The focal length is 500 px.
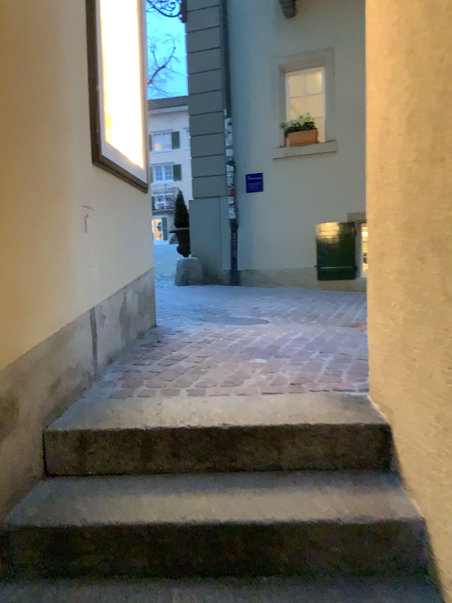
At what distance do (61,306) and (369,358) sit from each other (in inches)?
49.7

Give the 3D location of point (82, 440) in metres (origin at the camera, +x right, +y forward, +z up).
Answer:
(-0.53, 1.84, -0.54)

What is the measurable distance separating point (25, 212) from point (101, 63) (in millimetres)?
1257

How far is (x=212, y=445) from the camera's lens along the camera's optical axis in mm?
1823

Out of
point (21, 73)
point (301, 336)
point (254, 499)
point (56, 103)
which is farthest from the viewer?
point (301, 336)

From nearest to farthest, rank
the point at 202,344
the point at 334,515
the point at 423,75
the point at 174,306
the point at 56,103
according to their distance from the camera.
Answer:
the point at 423,75 < the point at 334,515 < the point at 56,103 < the point at 202,344 < the point at 174,306

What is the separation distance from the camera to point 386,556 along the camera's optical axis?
1.46 metres

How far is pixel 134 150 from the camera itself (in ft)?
11.3

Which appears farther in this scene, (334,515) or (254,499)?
(254,499)

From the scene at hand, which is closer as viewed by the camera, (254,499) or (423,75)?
(423,75)

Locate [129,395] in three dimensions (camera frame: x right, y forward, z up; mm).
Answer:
(-415, 2172, -438)

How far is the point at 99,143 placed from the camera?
2547mm

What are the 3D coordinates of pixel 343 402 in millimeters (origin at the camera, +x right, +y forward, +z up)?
(468, 1970, -425)

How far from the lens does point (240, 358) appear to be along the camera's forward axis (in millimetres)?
2723

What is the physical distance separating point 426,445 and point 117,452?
1065 mm

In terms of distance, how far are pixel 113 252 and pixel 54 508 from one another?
5.12 ft

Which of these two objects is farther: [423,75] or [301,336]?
[301,336]

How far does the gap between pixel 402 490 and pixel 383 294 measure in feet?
2.09

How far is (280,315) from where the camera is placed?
14.2 feet

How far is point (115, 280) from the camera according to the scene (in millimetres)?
2861

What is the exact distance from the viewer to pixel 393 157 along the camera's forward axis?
158cm

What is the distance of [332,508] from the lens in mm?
1511

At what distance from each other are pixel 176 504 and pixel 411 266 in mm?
1020
